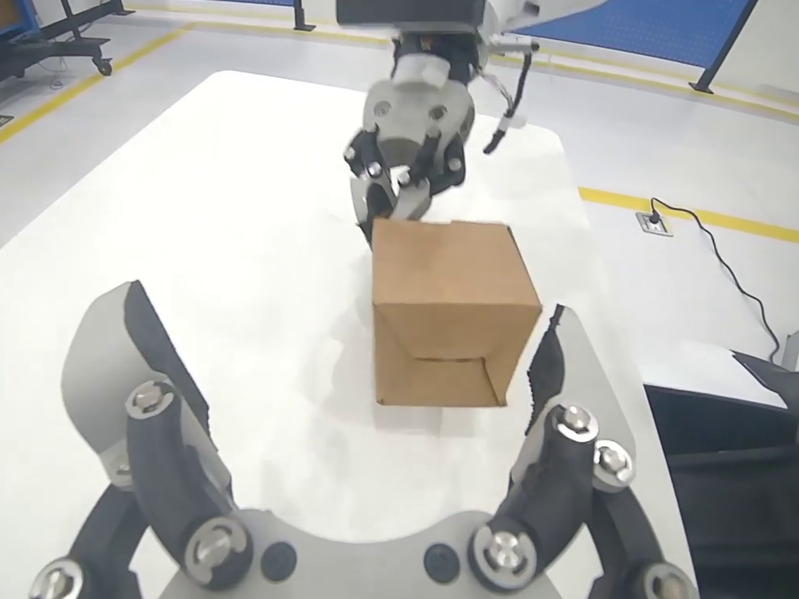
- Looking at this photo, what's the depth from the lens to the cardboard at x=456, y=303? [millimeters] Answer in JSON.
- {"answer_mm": 183}
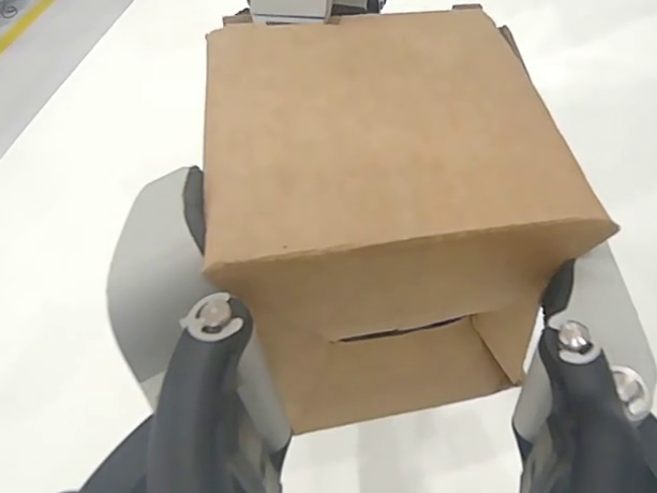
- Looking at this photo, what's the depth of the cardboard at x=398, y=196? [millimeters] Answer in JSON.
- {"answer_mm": 99}
